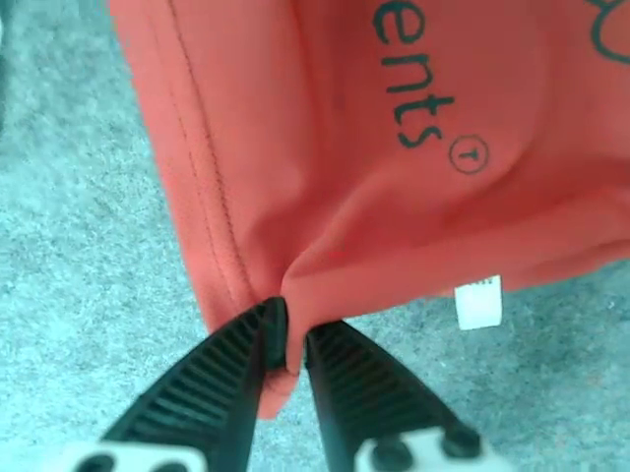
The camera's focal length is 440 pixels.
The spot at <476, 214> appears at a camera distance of 15.0 cm.
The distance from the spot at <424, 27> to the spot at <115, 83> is 10.0 cm.
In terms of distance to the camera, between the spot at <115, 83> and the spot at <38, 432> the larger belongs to the spot at <38, 432>.
